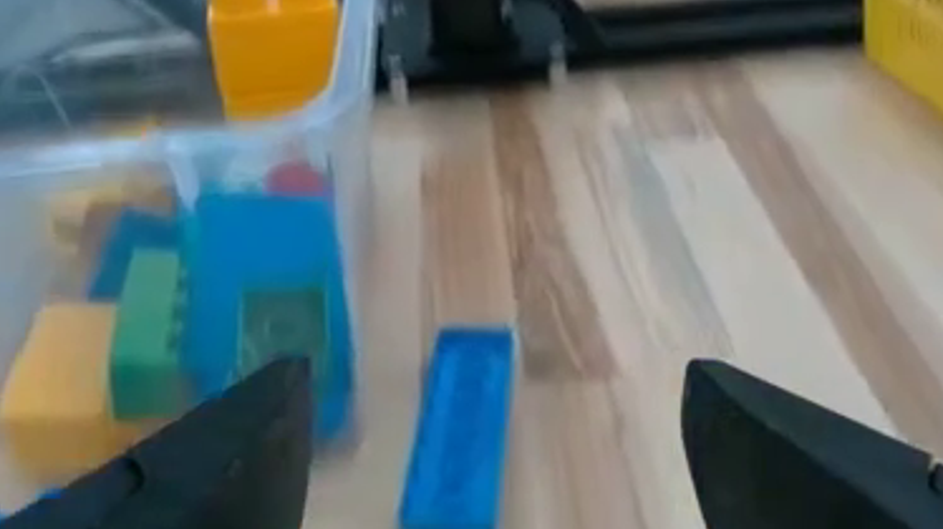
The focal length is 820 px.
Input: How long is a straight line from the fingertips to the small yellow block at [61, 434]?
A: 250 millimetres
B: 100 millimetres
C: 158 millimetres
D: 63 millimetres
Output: A
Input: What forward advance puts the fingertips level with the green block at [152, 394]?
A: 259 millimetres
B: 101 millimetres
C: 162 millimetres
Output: C
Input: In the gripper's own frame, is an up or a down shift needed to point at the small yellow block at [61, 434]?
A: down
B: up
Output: A
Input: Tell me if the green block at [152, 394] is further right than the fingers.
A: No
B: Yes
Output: A
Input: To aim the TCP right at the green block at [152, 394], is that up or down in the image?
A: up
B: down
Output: B
